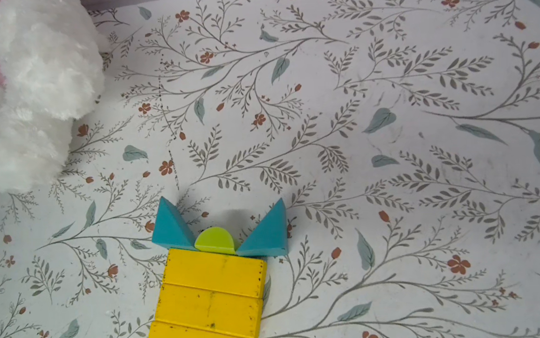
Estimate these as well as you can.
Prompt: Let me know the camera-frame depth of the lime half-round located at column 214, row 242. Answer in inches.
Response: 10.0

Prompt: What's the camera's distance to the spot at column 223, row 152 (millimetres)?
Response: 323

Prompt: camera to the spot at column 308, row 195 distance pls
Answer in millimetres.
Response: 290

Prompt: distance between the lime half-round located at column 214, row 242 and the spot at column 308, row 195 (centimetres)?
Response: 9.4

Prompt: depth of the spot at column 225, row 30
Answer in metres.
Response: 0.388

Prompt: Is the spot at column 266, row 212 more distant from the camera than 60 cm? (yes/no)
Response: no

